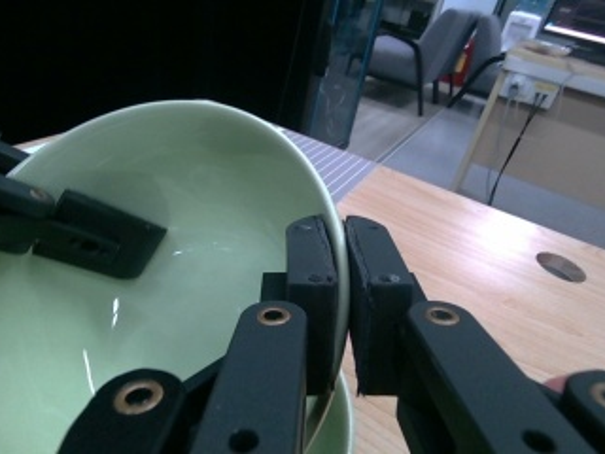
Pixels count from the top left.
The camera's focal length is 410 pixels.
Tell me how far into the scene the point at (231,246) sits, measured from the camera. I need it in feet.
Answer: 0.5ft
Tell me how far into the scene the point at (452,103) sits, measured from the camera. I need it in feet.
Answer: 11.8ft
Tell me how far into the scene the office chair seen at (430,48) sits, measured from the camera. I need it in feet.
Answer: 10.0ft
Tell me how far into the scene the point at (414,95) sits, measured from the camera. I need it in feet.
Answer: 12.4ft
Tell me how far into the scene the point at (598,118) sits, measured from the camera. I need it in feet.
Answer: 4.3ft
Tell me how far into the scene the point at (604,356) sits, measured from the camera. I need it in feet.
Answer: 1.1ft
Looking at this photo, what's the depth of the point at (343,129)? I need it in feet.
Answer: 6.7ft
